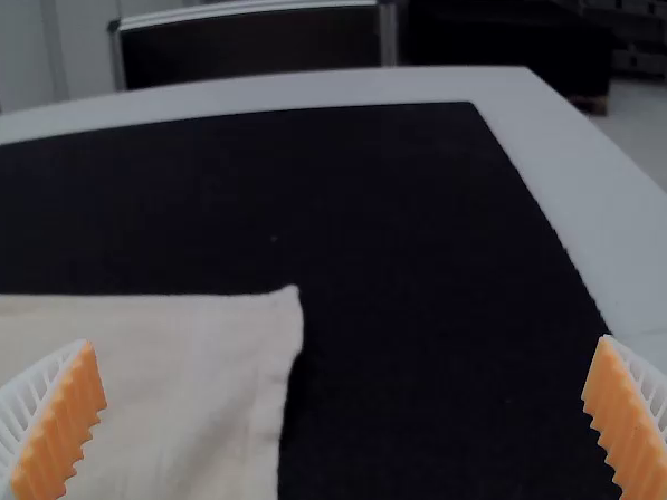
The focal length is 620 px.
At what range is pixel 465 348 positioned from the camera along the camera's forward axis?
0.403 m

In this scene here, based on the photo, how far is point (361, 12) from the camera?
1534 millimetres

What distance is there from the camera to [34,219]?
20.85 inches

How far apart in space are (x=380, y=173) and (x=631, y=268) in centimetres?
27.4

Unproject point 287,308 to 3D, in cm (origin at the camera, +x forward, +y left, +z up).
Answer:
(43.2, 3.2, -4.1)

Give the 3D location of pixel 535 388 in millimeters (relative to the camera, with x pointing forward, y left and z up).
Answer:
(368, -129, -89)

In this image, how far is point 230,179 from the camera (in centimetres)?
60.6

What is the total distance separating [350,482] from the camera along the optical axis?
1.009ft

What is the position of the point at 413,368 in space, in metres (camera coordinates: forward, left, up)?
(0.385, -0.051, -0.075)

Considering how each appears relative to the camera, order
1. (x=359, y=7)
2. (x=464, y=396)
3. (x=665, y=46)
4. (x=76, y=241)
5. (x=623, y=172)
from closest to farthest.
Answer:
(x=464, y=396)
(x=76, y=241)
(x=623, y=172)
(x=359, y=7)
(x=665, y=46)

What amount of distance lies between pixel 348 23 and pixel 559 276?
4.117 ft

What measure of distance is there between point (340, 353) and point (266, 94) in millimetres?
547

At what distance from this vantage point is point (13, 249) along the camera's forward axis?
48.6cm

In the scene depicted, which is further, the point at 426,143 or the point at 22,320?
the point at 426,143

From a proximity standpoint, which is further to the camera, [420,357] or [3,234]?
[3,234]

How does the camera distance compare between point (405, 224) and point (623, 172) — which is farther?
point (623, 172)

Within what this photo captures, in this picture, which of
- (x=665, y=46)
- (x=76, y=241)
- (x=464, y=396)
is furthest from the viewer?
(x=665, y=46)

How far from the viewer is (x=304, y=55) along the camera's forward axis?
64.02 inches

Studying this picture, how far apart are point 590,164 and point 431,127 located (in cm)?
20.9

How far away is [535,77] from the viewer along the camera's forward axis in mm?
1045

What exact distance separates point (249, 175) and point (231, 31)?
1115 millimetres

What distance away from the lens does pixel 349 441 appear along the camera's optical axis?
0.333 meters

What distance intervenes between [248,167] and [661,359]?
0.440m
